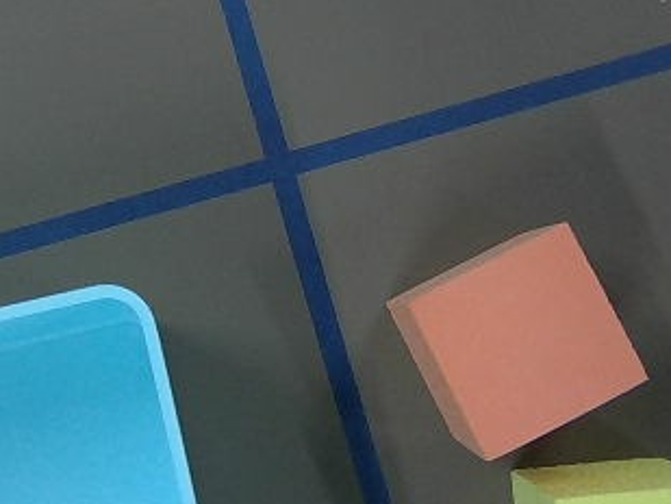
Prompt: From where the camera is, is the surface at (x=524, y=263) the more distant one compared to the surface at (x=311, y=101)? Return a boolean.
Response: False

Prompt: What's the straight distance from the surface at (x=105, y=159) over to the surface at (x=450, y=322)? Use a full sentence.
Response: Taking depth into account, the surface at (x=105, y=159) and the surface at (x=450, y=322) are 154 mm apart.

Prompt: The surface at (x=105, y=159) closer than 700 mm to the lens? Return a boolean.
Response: True

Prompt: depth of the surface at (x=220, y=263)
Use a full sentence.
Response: The distance from the camera to the surface at (x=220, y=263) is 402 mm.

